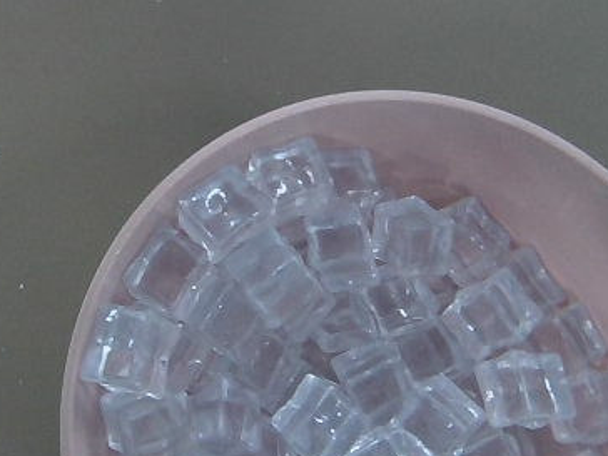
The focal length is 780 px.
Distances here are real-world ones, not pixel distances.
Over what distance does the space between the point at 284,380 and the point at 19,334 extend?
0.397 feet

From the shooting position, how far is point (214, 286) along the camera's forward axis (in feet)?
0.842

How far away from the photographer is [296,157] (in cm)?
26.4

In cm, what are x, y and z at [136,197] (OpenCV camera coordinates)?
(-7.3, -1.3, 33.1)

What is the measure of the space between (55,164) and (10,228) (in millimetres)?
34

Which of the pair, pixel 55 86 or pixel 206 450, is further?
pixel 55 86

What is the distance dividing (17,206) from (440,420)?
0.191 m

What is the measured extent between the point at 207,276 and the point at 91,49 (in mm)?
144

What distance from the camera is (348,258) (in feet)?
0.900

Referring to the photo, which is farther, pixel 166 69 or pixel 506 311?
pixel 166 69

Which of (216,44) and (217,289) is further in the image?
(216,44)

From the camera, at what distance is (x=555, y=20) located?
36.5cm

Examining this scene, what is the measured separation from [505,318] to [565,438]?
0.142 feet

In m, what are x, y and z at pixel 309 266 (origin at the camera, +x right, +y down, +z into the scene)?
(0.002, 0.013, 0.269)

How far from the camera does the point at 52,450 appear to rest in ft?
1.019

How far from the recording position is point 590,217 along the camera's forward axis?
0.267 meters

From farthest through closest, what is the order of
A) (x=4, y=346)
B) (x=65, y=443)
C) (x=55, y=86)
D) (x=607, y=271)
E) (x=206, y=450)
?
(x=55, y=86)
(x=4, y=346)
(x=607, y=271)
(x=206, y=450)
(x=65, y=443)

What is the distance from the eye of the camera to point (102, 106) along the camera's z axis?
0.336m

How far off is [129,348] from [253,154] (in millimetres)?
75

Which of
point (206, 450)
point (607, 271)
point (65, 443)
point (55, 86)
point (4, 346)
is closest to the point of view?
point (65, 443)

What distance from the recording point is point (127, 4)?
0.345 meters

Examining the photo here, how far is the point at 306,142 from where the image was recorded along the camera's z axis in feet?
0.863

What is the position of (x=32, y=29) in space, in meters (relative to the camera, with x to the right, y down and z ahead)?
(-0.123, -0.090, 0.338)
